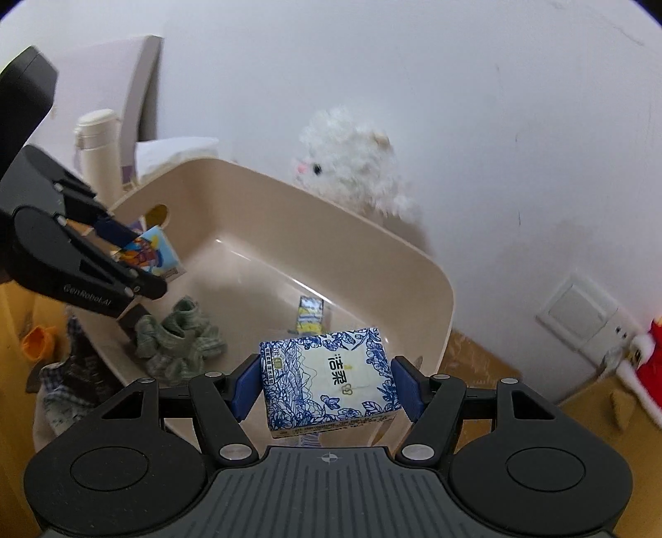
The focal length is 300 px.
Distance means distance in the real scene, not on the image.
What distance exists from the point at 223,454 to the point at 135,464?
0.064 feet

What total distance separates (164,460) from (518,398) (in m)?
0.094

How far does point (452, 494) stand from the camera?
1.72 inches

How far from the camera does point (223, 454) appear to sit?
0.056 metres

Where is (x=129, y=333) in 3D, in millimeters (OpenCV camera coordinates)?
(-182, 39, 244)

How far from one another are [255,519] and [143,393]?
0.055 meters

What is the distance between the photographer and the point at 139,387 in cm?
7.7

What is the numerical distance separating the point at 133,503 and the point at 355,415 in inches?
3.55

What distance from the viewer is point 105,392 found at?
0.220 m

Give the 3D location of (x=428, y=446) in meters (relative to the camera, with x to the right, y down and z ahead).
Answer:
(0.023, 0.034, 0.059)

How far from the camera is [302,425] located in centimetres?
11.0

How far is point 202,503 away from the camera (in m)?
0.041

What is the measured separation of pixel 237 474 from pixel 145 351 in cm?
23.9

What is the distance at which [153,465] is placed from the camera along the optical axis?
0.155 ft

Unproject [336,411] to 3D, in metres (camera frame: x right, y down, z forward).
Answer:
(0.005, 0.046, 0.114)

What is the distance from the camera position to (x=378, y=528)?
37mm

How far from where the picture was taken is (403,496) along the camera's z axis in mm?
44

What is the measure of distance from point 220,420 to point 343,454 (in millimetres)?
32
